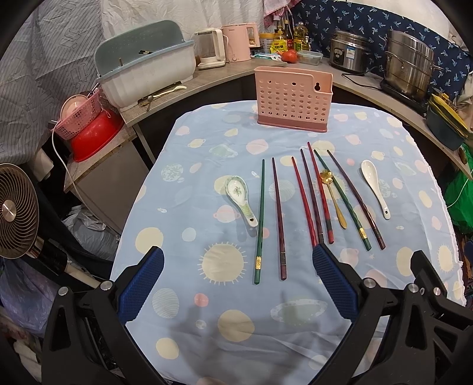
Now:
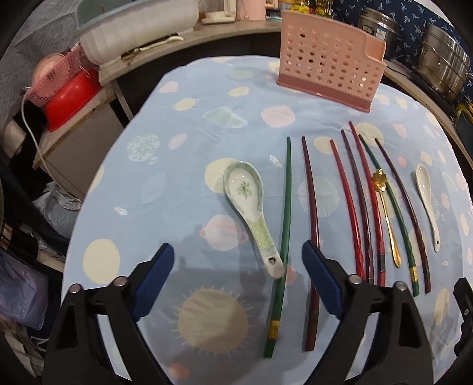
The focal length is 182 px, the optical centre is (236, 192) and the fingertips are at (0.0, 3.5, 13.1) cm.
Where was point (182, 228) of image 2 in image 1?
[203, 214]
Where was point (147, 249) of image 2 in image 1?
[181, 228]
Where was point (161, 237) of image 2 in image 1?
[190, 221]
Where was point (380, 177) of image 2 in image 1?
[326, 174]
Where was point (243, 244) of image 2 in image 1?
[238, 219]
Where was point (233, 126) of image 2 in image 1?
[229, 156]
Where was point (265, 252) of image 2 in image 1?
[248, 217]
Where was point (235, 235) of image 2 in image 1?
[233, 214]
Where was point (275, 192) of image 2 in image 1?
[255, 191]
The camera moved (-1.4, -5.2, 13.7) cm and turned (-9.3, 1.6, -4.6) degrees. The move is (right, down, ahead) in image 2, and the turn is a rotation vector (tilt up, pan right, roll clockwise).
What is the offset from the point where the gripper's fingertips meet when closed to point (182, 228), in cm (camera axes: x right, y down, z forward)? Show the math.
In image 1: (203, 214)
Lens distortion: small
Corrected for the turn = (203, 214) rotated by (9.3, -1.6, 4.6) degrees = (197, 181)
Disparity in y = 181 - 228 = -47 px
Pixels from centre = 181 - 192 = -11 px
Depth = (focal length · move down - pixels from centre · move ahead) / disparity = (182 · (-5.2) - (-11) · 13.7) / (-47) = (-946.4 - (-150.7)) / (-47) = -795.7 / (-47) = 16.9 cm
Right of the camera ≈ -5.2 cm
Down from the camera ≈ 3.5 cm
From the fingertips = (right, down, depth) - fingertips = (-5.2, 3.5, 16.9) - (0.0, 3.5, 13.1) = (-5.2, 0.0, 3.8) cm
Between the fingers? no
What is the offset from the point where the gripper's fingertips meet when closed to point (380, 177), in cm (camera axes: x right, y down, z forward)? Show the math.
In image 1: (326, 174)
Lens distortion: too large to triangulate
Depth ≈ 17.6 cm
Right of the camera ≈ 18.1 cm
Down from the camera ≈ -1.8 cm
From the fingertips = (right, down, depth) - fingertips = (18.1, -1.8, 17.6) - (0.0, 3.5, 13.1) = (18.1, -5.3, 4.5) cm
Between the fingers? no
